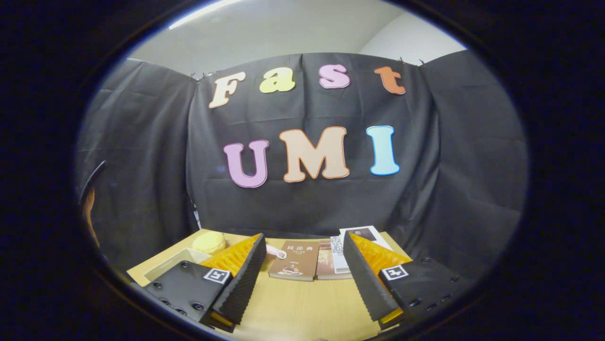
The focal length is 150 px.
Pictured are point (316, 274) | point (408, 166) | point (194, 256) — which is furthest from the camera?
point (408, 166)

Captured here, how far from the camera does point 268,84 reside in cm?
90.4

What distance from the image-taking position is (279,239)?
0.770 meters

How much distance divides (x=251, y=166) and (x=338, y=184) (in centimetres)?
54.7

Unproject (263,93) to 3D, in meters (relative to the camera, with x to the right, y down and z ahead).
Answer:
(-0.299, -0.668, 0.910)

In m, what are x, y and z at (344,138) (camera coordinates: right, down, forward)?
(0.223, -0.254, 0.854)

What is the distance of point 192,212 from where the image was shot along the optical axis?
91.7 centimetres

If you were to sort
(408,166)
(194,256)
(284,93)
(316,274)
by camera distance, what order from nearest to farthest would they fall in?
(194,256) < (316,274) < (408,166) < (284,93)

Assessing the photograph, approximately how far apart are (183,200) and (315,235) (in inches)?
38.04

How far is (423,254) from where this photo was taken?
724 mm

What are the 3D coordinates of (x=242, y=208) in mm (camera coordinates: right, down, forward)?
(-417, 238, 940)

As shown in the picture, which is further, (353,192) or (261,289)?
(353,192)

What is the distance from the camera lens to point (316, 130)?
875mm

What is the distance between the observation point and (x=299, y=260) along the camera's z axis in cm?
53.3

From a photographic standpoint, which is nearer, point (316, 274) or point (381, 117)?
point (316, 274)

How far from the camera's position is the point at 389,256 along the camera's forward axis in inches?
3.43

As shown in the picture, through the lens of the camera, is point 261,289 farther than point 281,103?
No

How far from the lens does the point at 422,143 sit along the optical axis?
0.747m

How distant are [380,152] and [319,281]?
806mm

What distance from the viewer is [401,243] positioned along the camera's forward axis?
0.781 meters

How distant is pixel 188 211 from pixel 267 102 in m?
1.056

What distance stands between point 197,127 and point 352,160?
1159 mm

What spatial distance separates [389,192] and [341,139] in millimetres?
455
